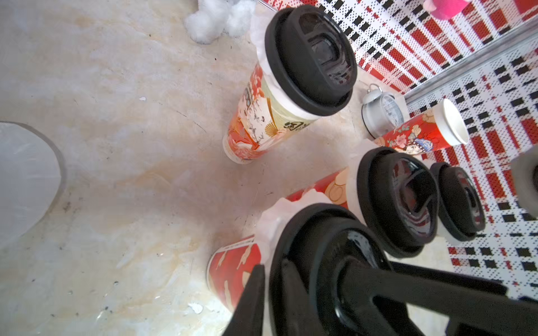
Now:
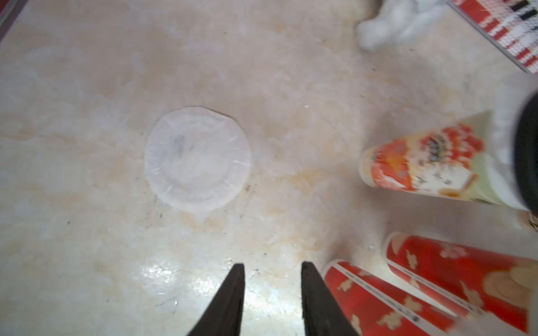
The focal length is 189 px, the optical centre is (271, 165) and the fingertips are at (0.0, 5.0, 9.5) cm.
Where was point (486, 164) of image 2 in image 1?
[267, 84]
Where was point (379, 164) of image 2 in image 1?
[230, 135]
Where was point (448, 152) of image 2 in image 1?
[251, 91]
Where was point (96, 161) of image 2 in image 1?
out of view
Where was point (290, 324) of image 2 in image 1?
out of view
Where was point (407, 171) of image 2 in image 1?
[243, 128]
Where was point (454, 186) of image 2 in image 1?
[267, 119]
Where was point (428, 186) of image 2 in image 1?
[259, 132]
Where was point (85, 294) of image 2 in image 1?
out of view
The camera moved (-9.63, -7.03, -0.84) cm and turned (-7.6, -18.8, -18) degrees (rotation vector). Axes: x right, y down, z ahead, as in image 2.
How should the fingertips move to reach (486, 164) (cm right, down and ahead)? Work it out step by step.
Match in image 1: (267, 84)
Lens distortion: small
Corrected for the turn = (267, 84) rotated by (7.6, 18.8, 18) degrees = (366, 59)
Shift in x = 366 − 486 = -120 px
Pixels from centre = 366 − 271 = 95 px
Depth = (focal length × move right − pixels from centre × move ahead) ÷ shift = (189 × (-9.63) − 95 × (-0.84)) ÷ (-120) = (-1820.07 − (-79.8)) ÷ (-120) = -1740.27 ÷ (-120) = 14.5 cm
Right of the camera = (x − centre x) × depth ÷ focal length = (486 − 271) × 14.5 ÷ 189 = 16.5 cm
Down from the camera = (y − centre y) × depth ÷ focal length = (164 − 165) × 14.5 ÷ 189 = -0.1 cm
Offset = (right, down, depth) − fingertips = (16.5, -0.1, 14.5) − (0.0, 5.0, 9.5) = (16.5, -5.1, 5.0) cm
Between the fingers? no
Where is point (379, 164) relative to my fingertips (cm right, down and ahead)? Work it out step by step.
Match in image 1: (230, 135)
Lens distortion: small
Corrected for the turn = (230, 135) rotated by (7.6, 18.8, 18) degrees = (307, 107)
Shift in x = 307 − 379 = -72 px
Pixels from centre = 307 − 271 = 36 px
Depth = (focal length × move right − pixels from centre × move ahead) ÷ shift = (189 × (-9.63) − 36 × (-0.84)) ÷ (-72) = (-1820.07 − (-30.24)) ÷ (-72) = -1789.83 ÷ (-72) = 24.9 cm
Right of the camera = (x − centre x) × depth ÷ focal length = (379 − 271) × 24.9 ÷ 189 = 14.2 cm
Down from the camera = (y − centre y) × depth ÷ focal length = (164 − 165) × 24.9 ÷ 189 = -0.1 cm
Offset = (right, down, depth) − fingertips = (14.2, -0.1, 24.9) − (0.0, 5.0, 9.5) = (14.2, -5.1, 15.4) cm
Between the fingers? no
